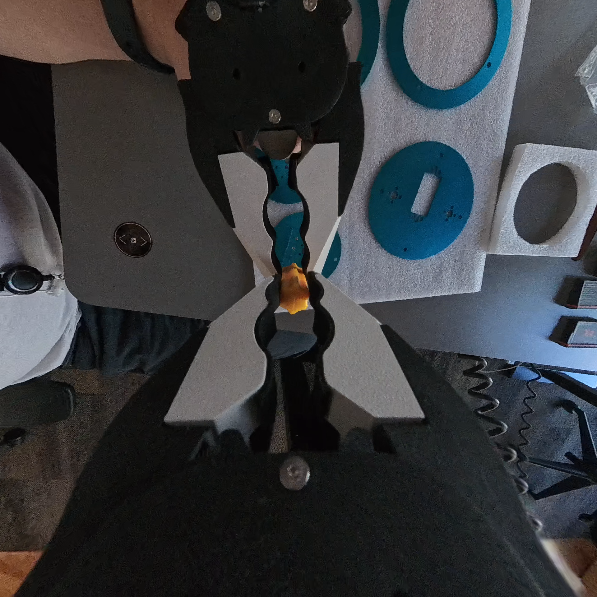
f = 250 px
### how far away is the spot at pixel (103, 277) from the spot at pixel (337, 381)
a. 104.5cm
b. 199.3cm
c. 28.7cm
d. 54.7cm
c

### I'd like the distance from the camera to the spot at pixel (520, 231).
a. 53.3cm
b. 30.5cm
b

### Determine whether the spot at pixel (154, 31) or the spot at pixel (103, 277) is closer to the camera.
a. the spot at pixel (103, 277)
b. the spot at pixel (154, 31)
b

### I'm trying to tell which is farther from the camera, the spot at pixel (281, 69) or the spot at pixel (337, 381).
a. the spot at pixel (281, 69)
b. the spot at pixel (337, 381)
a

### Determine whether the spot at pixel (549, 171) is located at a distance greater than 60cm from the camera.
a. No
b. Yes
a

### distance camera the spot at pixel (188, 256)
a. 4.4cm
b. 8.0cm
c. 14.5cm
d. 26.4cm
d

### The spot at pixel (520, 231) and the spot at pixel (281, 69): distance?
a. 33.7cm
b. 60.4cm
a

